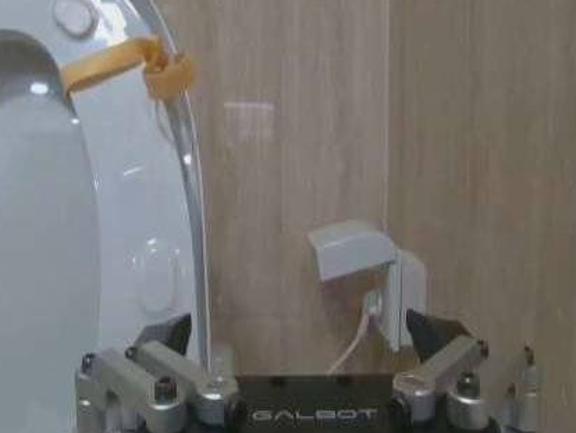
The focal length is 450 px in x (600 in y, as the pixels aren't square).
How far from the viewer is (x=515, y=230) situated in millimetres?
476

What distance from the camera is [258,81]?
0.715 meters

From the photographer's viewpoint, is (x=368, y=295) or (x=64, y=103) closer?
(x=64, y=103)

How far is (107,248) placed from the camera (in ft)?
1.231

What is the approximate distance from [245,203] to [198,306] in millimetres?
354

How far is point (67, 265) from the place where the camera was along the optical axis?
1.400 ft

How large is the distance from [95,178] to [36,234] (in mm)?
92

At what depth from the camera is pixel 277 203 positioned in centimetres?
71.9

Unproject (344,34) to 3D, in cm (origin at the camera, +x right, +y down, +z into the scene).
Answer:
(9.4, -22.7, 73.6)

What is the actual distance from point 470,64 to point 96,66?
1.420 ft

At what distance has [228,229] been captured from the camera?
2.328 ft

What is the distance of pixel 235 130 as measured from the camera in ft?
2.329

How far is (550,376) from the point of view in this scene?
0.432 metres

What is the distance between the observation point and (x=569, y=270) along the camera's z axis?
0.403 m

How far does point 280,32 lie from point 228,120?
137 mm

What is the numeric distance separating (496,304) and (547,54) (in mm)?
212

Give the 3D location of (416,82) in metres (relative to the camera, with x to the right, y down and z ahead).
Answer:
(0.205, -0.161, 0.710)

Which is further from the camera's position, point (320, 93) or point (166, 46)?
point (320, 93)

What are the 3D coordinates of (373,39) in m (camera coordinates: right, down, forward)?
(0.143, -0.223, 0.743)

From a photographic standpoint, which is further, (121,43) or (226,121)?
(226,121)

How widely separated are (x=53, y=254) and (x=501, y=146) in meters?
0.473
